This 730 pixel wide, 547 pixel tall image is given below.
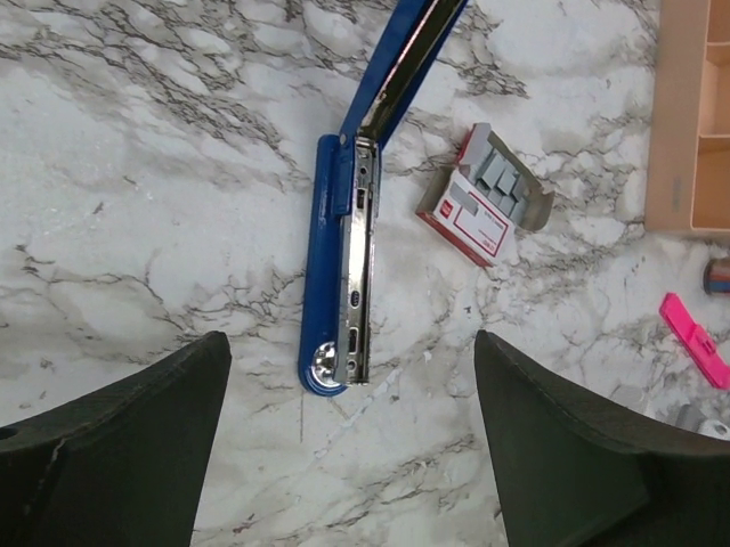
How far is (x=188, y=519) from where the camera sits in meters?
0.116

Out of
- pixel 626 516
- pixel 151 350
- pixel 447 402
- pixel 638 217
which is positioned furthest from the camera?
pixel 638 217

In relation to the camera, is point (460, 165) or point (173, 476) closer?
point (173, 476)

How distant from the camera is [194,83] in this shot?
9.93 inches

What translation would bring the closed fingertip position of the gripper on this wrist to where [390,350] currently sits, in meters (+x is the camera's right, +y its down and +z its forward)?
(0.021, 0.030, 0.174)

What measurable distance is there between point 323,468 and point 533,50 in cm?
33.6

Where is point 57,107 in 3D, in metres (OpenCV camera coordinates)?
(-0.138, -0.074, 0.223)

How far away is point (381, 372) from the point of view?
321 mm

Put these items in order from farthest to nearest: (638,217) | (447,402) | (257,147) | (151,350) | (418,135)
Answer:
(638,217), (447,402), (418,135), (257,147), (151,350)

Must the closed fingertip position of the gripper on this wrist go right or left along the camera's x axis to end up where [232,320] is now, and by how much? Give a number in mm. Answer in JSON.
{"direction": "left", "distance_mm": 67}

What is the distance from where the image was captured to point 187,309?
0.257m

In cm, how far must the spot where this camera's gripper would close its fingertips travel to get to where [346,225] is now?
13.3

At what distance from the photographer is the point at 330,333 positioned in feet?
0.934

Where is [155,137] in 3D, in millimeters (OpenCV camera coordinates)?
(-103, -67, 245)

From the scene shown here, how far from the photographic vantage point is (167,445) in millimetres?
102

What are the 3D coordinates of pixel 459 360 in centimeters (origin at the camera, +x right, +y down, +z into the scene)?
(6.8, 6.3, 35.3)

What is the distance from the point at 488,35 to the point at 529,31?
0.044 m

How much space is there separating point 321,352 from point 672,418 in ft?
1.419

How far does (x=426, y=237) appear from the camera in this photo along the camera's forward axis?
13.08 inches

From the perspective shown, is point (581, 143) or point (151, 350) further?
point (581, 143)

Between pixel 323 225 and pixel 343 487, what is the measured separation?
0.544ft

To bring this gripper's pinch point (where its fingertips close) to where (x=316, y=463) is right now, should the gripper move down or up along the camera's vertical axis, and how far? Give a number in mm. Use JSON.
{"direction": "down", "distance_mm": 95}

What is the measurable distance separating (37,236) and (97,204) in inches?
1.13

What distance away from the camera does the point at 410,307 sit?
1.079ft

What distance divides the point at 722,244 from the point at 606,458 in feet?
1.973

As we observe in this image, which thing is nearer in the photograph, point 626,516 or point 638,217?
point 626,516

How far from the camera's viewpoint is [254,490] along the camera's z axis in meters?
0.281
